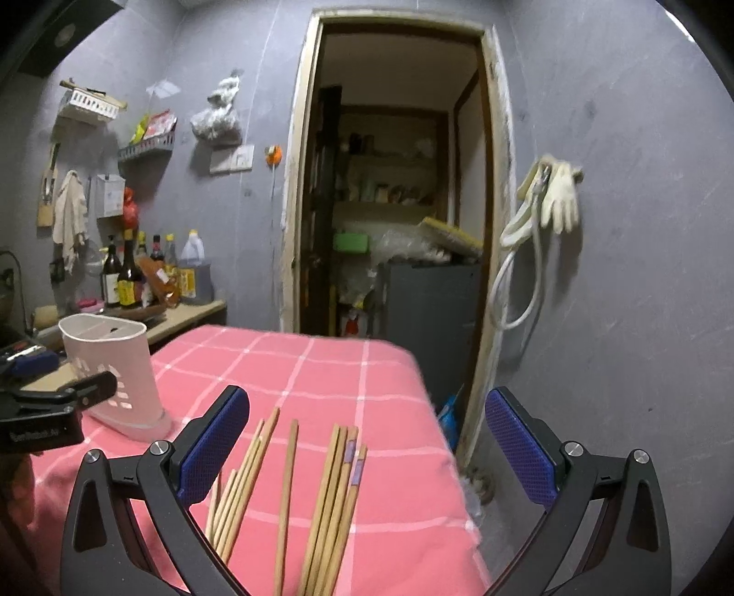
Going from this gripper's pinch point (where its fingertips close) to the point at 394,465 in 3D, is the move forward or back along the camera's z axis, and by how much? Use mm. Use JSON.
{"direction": "forward", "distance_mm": 130}

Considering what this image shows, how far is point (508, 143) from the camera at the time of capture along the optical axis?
2.570 ft

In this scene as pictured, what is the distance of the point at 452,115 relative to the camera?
1788mm

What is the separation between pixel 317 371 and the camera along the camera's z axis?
0.447m

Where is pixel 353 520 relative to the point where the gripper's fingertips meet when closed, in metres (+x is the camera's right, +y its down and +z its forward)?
(-0.010, 0.140, 0.055)

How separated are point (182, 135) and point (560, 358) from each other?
5.025 ft

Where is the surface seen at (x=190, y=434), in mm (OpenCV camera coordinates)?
(-55, 41, 70)

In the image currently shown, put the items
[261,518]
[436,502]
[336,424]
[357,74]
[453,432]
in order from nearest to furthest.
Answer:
[261,518] → [436,502] → [336,424] → [453,432] → [357,74]

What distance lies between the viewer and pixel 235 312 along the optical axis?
93.4cm

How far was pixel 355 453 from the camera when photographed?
0.276 m

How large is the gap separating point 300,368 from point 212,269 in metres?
0.671

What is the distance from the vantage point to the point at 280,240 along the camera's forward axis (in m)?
0.886

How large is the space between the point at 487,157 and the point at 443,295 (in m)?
0.654

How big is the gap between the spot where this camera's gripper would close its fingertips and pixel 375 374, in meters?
0.321

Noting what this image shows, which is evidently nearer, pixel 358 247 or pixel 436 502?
pixel 436 502

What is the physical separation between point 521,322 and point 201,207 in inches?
46.02

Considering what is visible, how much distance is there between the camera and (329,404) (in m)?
0.362

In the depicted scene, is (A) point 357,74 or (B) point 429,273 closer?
(B) point 429,273

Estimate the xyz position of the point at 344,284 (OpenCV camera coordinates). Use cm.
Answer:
(-15.4, -17.7, 220.6)

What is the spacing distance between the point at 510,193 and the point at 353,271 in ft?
4.882

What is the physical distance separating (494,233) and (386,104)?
66.12 inches

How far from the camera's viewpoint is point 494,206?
0.876 meters

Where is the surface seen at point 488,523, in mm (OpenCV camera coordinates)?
(494, 858, 789)

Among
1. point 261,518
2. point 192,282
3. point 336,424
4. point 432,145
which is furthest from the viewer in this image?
point 432,145

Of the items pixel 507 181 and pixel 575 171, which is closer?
pixel 575 171

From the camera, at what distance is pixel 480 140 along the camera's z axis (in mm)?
1329

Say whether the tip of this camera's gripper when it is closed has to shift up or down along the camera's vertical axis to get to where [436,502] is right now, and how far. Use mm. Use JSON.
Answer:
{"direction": "down", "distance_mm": 138}
